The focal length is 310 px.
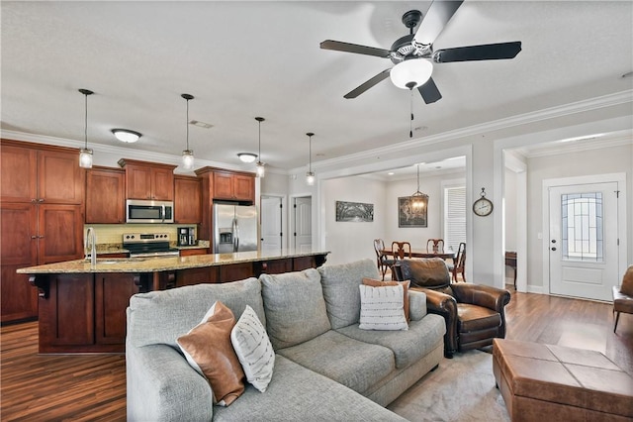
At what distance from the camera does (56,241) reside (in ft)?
14.4

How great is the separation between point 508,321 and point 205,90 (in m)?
4.64

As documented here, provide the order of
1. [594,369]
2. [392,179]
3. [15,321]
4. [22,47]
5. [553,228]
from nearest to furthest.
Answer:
[594,369] < [22,47] < [15,321] < [553,228] < [392,179]

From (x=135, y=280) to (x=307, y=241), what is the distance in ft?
16.8

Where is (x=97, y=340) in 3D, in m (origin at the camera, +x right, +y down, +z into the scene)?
(-2.25, 1.33, 3.14)

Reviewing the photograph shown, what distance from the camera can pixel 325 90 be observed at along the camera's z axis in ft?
10.4

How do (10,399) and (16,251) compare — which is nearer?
(10,399)

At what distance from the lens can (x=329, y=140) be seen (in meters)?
4.99

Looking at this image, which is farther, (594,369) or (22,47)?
(22,47)

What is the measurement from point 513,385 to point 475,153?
3270mm

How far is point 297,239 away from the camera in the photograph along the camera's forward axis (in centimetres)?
769

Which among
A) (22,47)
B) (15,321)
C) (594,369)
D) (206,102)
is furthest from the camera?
(15,321)

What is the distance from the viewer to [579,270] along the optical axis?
207 inches

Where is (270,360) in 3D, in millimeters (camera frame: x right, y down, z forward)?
(-260, 842, 1728)

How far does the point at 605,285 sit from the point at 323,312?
5.32 m

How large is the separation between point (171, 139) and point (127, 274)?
8.26ft

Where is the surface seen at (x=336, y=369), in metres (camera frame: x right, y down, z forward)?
(0.12, 0.94, 1.83)

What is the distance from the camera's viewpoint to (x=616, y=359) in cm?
297

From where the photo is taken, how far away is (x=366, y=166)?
576 cm

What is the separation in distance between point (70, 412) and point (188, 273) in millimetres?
1406

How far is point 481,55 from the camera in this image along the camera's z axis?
1.97 meters

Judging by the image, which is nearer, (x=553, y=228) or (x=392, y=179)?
(x=553, y=228)

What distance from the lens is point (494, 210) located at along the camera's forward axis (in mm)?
4062
